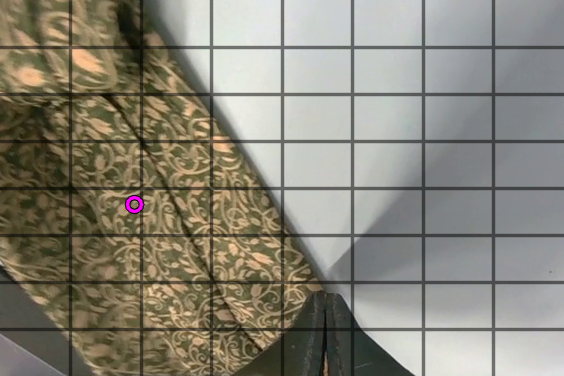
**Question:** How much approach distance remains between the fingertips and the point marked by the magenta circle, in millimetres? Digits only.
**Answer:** 26

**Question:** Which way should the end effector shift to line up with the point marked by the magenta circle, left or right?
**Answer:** left

